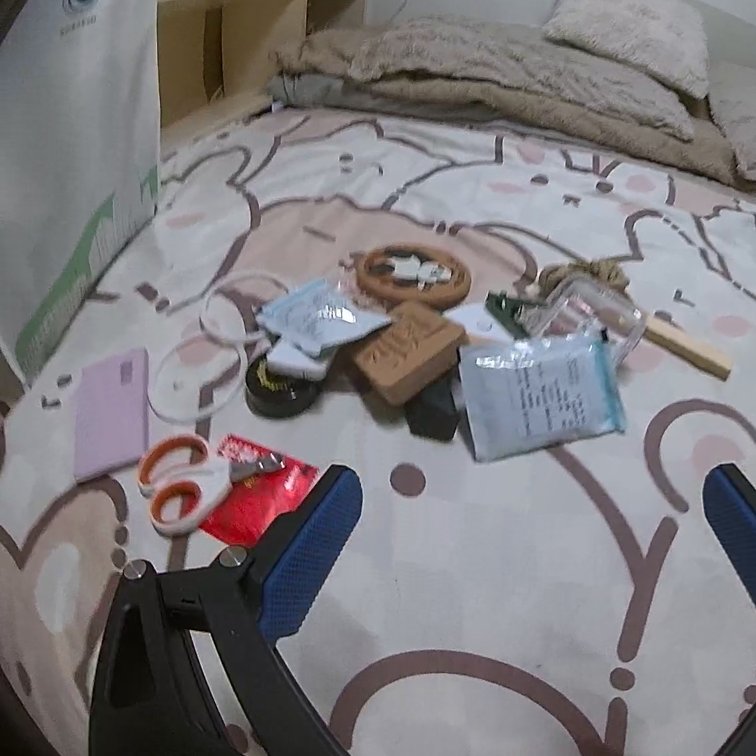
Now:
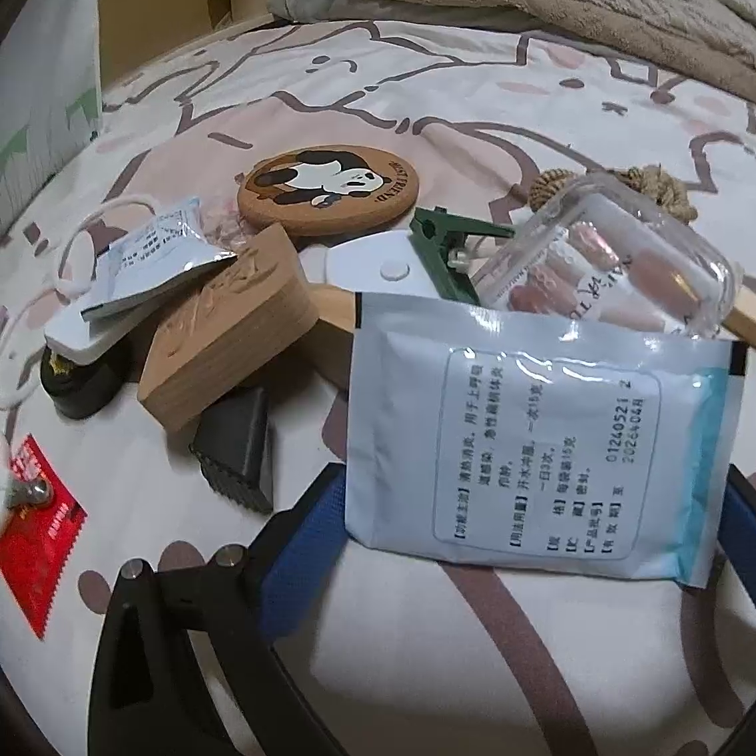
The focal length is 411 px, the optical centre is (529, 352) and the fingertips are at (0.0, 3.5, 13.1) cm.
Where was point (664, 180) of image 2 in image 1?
[611, 266]
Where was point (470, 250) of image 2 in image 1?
[523, 313]
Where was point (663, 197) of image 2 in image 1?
[610, 275]
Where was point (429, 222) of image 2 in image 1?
[499, 300]
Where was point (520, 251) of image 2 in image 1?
[545, 312]
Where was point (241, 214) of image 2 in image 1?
[367, 292]
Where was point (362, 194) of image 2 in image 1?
[444, 282]
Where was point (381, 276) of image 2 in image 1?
[478, 328]
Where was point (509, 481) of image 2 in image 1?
[540, 403]
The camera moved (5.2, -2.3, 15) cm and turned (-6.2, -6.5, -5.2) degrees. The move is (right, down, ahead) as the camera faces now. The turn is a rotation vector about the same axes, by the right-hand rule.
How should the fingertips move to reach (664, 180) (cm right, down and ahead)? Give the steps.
In image 1: (611, 266)
Lens distortion: too large to triangulate
Depth by eye: about 16.2 cm
Right of the camera: about 5.9 cm
Down from the camera: about -7.6 cm
Offset = (right, down, depth) - fingertips = (5.9, -7.6, 16.2) - (0.0, 3.5, 13.1) = (5.9, -11.1, 3.1) cm
Between the fingers? no
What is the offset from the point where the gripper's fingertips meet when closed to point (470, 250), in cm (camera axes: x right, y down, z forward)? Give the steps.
In image 1: (523, 313)
Lens distortion: small
Without the rotation = (523, 313) rotated by (6.2, 6.5, 5.2) degrees = (576, 269)
Shift in x = 576 - 470 = 106 px
Pixels from centre = 576 - 529 = 47 px
Depth = (focal length * move right - pixels from centre * move ahead) / shift = (411 * 5.2 - 47 * 15) / 106 = (2137.2 - 705) / 106 = 1432.2 / 106 = 13.5 cm
Right of the camera = (x - centre x) * depth / focal length = (470 - 529) * 13.5 / 411 = -1.9 cm
Down from the camera = (y - centre y) * depth / focal length = (250 - 352) * 13.5 / 411 = -3.4 cm
Offset = (right, down, depth) - fingertips = (-1.9, -3.4, 13.5) - (0.0, 3.5, 13.1) = (-1.9, -6.9, 0.4) cm
Between the fingers? no
